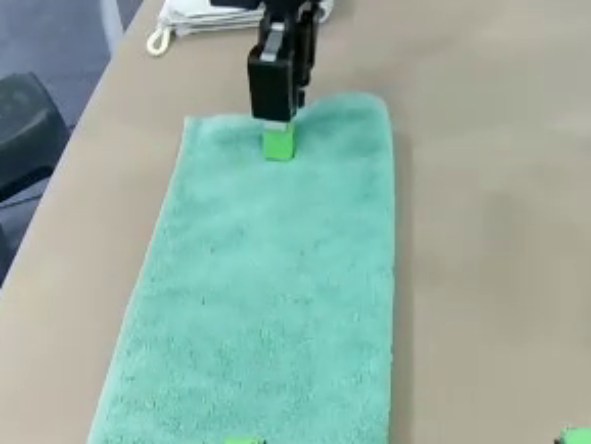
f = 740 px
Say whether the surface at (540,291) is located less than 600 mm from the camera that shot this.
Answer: yes
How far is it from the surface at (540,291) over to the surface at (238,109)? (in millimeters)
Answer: Close to 305 mm.
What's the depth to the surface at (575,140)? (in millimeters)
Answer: That's 563 mm.
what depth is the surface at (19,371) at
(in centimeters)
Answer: It's about 46.0 cm away.
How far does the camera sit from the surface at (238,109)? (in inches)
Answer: I'd estimate 24.9 in.
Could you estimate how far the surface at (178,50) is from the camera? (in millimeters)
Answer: That's 713 mm.
